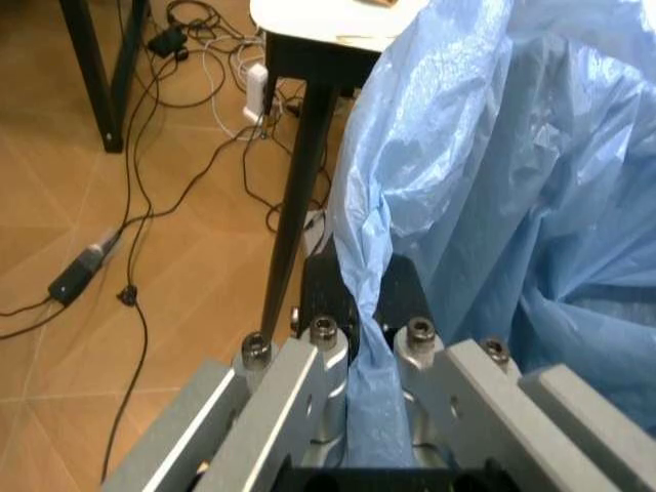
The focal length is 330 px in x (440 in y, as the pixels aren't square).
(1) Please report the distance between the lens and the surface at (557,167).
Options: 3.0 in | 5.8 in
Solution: 5.8 in
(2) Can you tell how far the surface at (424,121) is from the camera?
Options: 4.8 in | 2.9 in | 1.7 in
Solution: 4.8 in
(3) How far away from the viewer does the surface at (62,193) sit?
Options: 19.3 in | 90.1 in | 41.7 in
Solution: 41.7 in
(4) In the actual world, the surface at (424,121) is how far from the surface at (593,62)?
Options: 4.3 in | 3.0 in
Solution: 3.0 in
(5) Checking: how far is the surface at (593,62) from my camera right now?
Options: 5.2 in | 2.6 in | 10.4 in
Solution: 5.2 in
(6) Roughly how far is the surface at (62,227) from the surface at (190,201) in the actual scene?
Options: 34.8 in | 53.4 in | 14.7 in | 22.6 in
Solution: 14.7 in
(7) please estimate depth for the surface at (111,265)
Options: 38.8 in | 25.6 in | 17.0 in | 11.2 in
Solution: 38.8 in
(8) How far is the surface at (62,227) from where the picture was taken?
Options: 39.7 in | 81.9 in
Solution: 39.7 in
